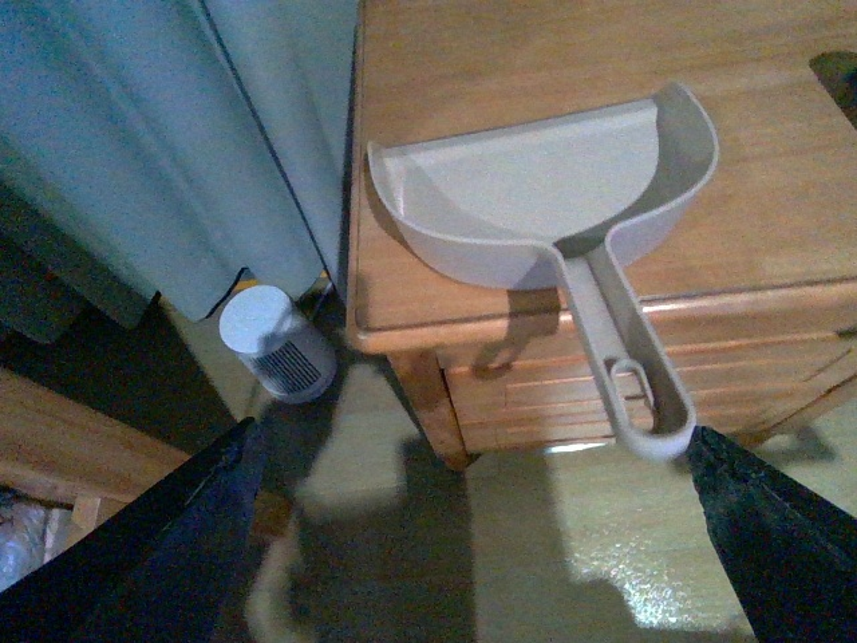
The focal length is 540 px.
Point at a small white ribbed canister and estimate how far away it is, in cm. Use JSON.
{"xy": [272, 338], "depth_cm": 72.6}
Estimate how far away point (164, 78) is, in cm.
54.2
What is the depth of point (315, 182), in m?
0.68
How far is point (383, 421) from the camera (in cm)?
82.1
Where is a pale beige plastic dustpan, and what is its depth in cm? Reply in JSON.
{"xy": [555, 201], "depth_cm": 37.2}
